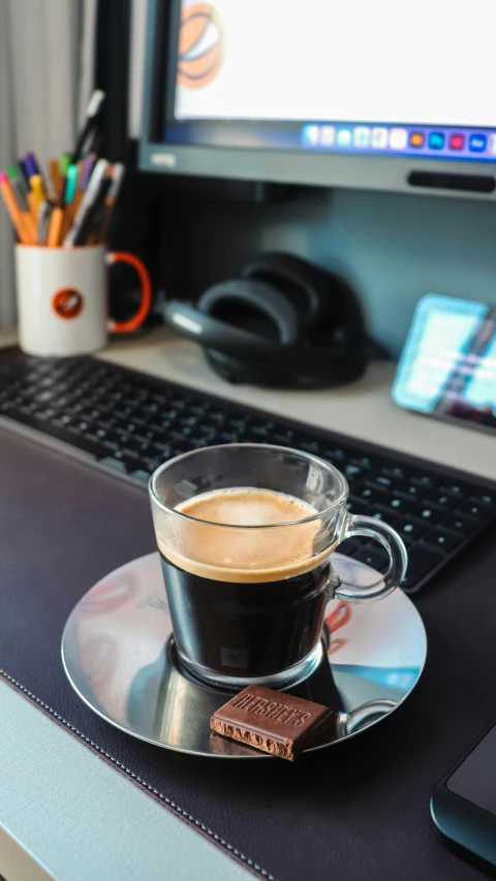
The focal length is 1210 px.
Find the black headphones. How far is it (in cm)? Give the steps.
Position in the image: (279, 325)
Edge pixels: (165, 313), (366, 336)
Apparent size = √((366 − 165)² + (336 − 313)²) = 202 px
True size ≈ 14.5 cm
Distance from the camera = focal length × true size ÷ apparent size = 1210 × 14.5 ÷ 202 = 86.9 cm
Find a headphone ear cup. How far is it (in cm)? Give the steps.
Position in the image: (252, 309)
Edge pixels: (205, 291), (300, 327)
Apparent size = √((300 − 205)² + (327 − 291)²) = 102 px
True size ≈ 7.4 cm
Distance from the camera = focal length × true size ÷ apparent size = 1210 × 7.4 ÷ 102 = 87.8 cm
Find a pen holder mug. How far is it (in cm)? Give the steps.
Position in the image: (70, 299)
Edge pixels: (18, 308), (150, 285)
Apparent size = √((150 − 18)² + (308 − 285)²) = 134 px
True size ≈ 10.1 cm
Distance from the camera = focal length × true size ÷ apparent size = 1210 × 10.1 ÷ 134 = 91.2 cm
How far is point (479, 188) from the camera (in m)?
0.73
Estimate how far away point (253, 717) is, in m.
0.50
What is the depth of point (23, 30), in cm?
94.8
